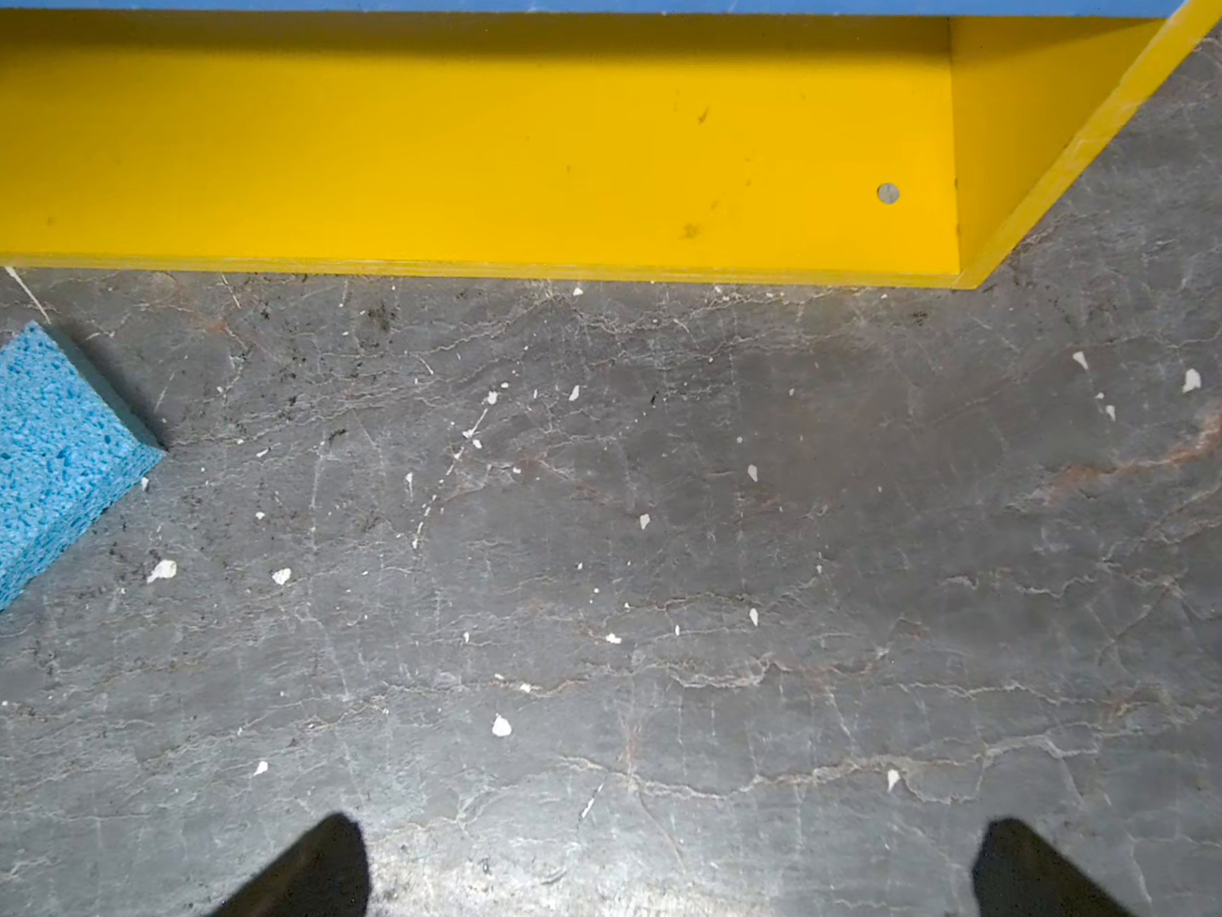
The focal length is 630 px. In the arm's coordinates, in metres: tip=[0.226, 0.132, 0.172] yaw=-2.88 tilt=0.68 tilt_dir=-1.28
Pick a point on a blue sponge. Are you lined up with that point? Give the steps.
Blue sponge: at (5, 474)
Spot straight below the gripper: (695, 711)
Offset right in the image ≈ -0.284 m
Offset up in the image ≈ 0.084 m
Image right, in the arm's axes = (cos(yaw), sin(yaw)) = (cos(-2.88), sin(-2.88)) = (-0.966, -0.259)
Image up, in the arm's axes = (-sin(yaw), cos(yaw)) = (0.259, -0.966)
Move = offset right · image right + offset up · image up = -0.284 · (-0.966, -0.259) + 0.084 · (0.259, -0.966) = (0.296, -0.008) m
Goal = tip + move = (0.226, 0.132) + (0.296, -0.008) = (0.522, 0.124) m
Length of the move = √(0.296² + (-0.008)²) = 0.296 m
Lined up (within 0.02 m)? 0.296 ≥ 0.02, so no
